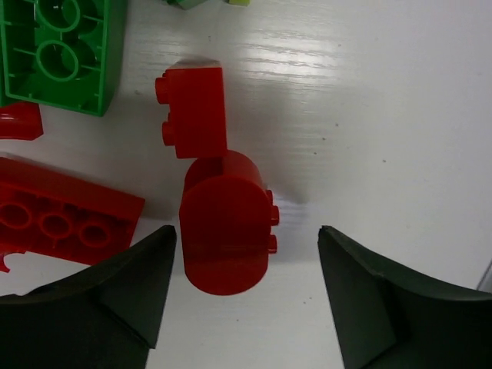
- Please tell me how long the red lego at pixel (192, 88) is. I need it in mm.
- ~32 mm
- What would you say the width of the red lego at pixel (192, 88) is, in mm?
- ~19 mm
